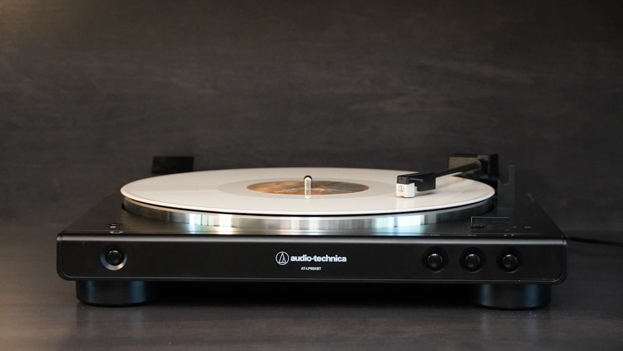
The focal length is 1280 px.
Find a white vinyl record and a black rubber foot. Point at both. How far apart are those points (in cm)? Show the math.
White vinyl record: at (292, 199), depth ≈ 101.4 cm
Black rubber foot: at (512, 296), depth ≈ 95.7 cm
Offset across the image ≈ 18.1 cm
Depth offset = 101.4 − 95.7 = 5.7 cm
Total distance = √(offset across the image² + depth offset²) = √(18.1² + 5.7²) = 19.0 cm
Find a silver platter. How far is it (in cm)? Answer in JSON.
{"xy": [305, 219], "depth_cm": 94.3}
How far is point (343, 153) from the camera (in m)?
1.37
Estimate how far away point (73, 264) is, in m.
0.94
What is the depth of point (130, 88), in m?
1.36
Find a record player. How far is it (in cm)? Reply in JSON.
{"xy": [318, 232], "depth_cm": 93.8}
